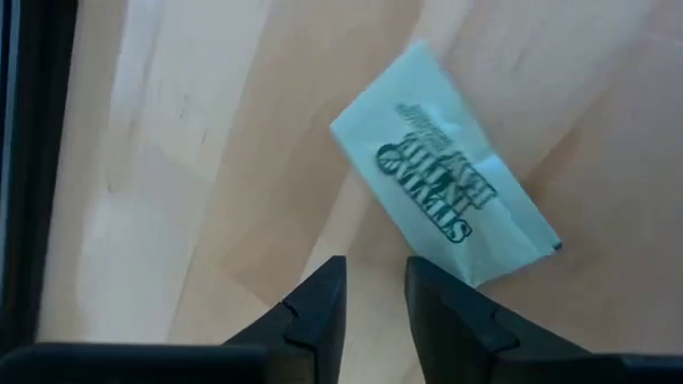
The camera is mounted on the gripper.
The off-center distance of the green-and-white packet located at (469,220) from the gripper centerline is 0.023 m right.
